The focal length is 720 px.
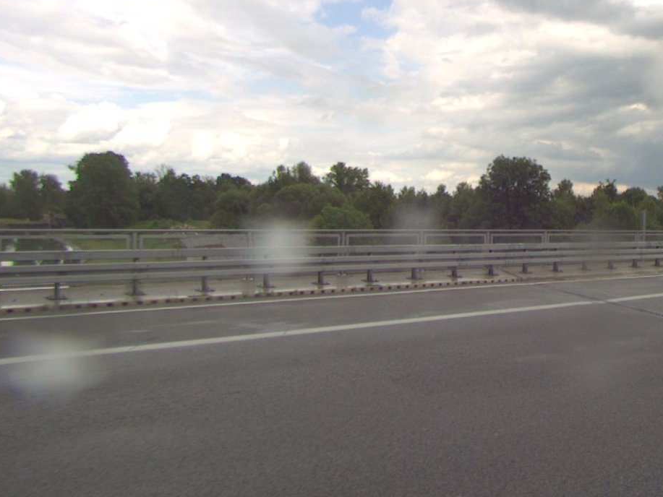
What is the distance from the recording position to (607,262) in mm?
22235

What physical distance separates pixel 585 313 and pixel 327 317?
160 inches

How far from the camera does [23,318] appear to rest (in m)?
11.5

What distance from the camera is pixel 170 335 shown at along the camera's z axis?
945cm

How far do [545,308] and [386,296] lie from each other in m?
3.29

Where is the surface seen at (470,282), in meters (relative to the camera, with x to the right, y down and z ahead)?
(3.31, 0.79, 16.79)

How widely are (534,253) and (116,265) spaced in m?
11.1

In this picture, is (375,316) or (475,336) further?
(375,316)

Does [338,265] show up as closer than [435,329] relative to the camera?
No

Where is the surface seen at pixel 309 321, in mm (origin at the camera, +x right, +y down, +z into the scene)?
(-279, 997, 10394)

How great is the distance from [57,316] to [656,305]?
9633 millimetres

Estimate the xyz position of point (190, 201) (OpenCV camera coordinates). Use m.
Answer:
(-1.37, -0.46, 7.51)

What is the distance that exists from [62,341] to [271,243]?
800 cm

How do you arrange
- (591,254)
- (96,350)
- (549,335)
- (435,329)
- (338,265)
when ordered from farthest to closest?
(591,254), (338,265), (435,329), (549,335), (96,350)

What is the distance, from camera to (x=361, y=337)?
353 inches

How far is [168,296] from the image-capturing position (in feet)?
45.4

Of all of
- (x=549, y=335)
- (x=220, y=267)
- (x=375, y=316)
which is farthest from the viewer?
(x=220, y=267)

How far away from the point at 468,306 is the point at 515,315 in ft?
4.60

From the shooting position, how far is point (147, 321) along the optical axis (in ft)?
35.7

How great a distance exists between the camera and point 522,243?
19.6 metres

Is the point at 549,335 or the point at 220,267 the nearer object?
the point at 549,335

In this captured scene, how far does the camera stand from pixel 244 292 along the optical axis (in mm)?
14607

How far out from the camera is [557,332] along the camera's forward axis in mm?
9142
